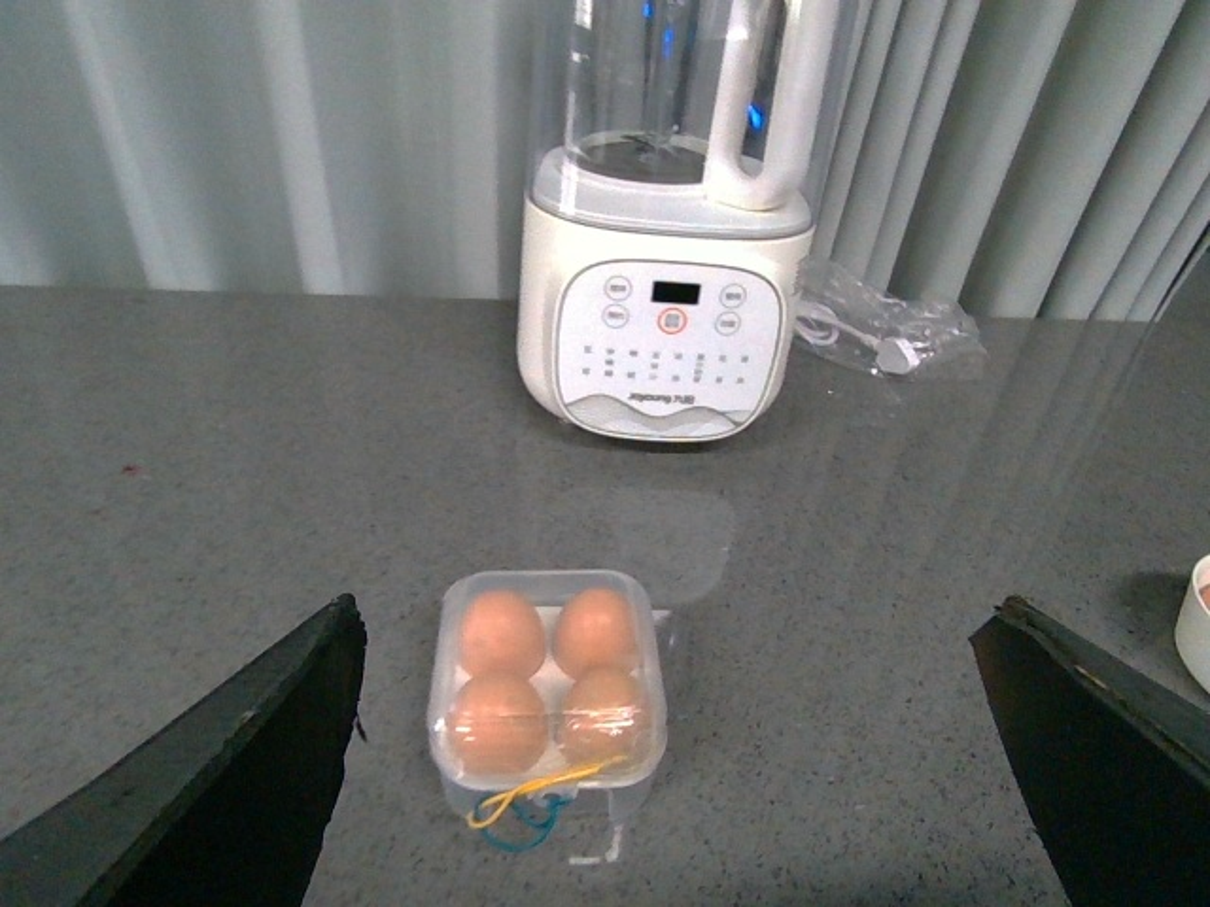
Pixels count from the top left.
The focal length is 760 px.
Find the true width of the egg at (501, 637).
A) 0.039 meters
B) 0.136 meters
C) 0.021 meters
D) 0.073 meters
A

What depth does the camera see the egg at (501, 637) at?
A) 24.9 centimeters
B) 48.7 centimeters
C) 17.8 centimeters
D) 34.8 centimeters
D

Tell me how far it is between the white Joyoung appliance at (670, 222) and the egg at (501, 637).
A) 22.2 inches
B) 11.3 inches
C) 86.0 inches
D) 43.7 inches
B

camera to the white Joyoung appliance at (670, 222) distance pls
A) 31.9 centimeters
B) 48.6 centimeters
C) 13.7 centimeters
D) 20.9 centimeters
B

